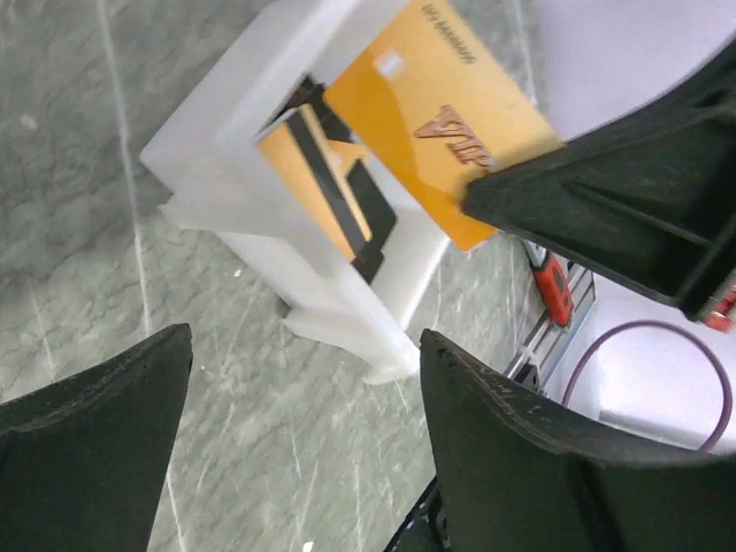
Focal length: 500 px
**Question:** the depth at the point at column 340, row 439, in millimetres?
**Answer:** Approximately 315 millimetres

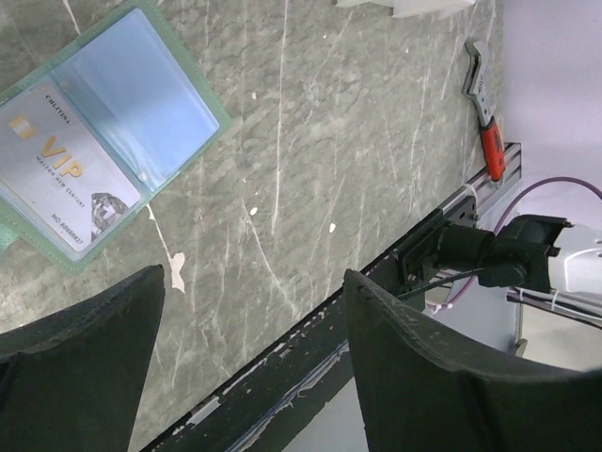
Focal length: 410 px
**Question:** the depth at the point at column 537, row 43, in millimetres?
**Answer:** Approximately 654 millimetres

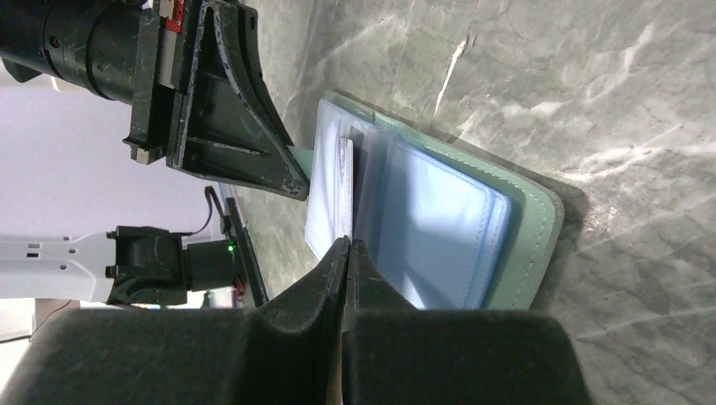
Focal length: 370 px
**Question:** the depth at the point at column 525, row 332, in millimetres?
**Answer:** Approximately 32 millimetres

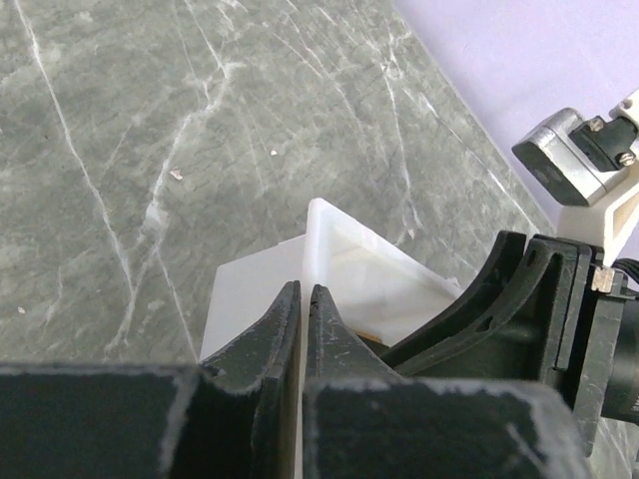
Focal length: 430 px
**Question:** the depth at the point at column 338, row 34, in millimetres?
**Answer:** Approximately 414 millimetres

